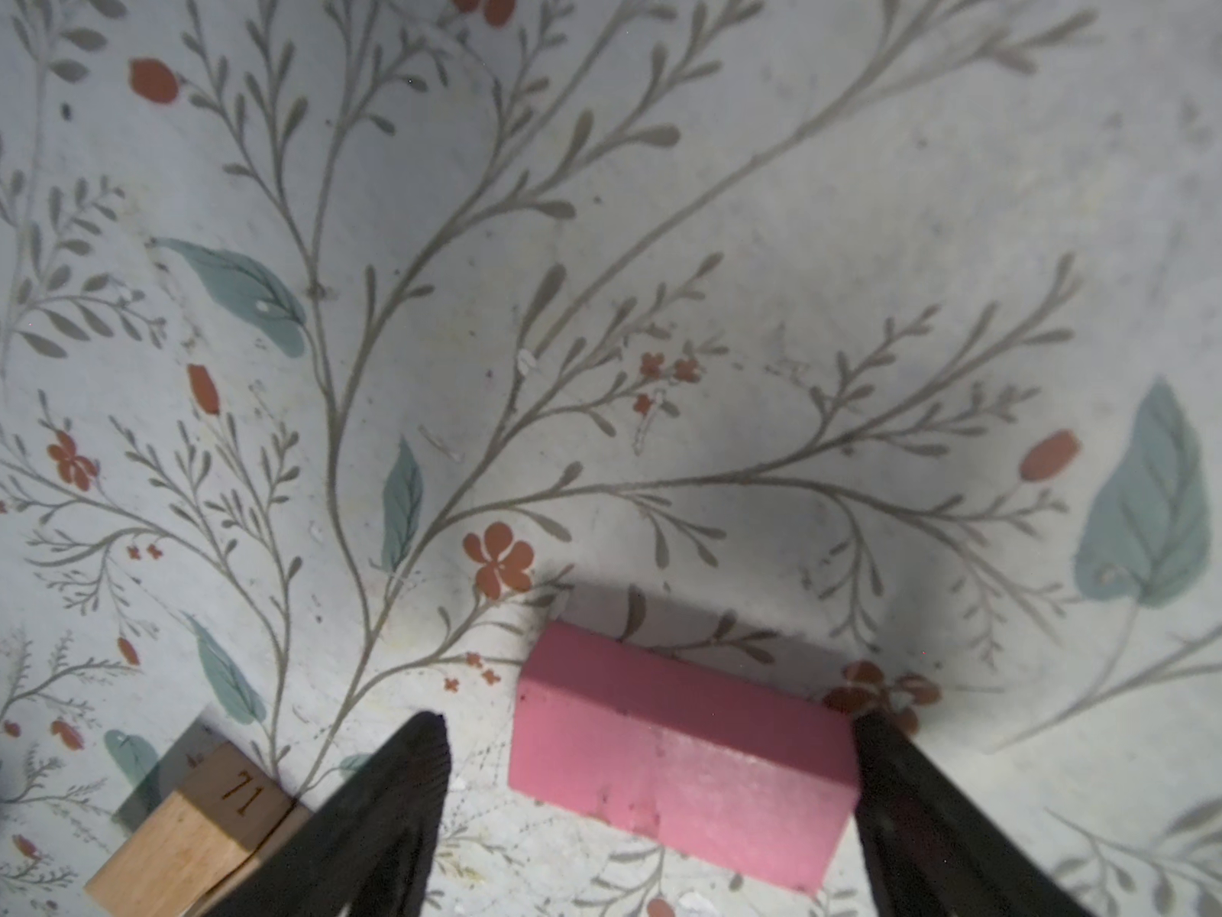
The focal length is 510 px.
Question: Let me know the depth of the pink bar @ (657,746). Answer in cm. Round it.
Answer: about 9 cm

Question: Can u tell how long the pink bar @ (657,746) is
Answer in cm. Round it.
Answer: about 6 cm

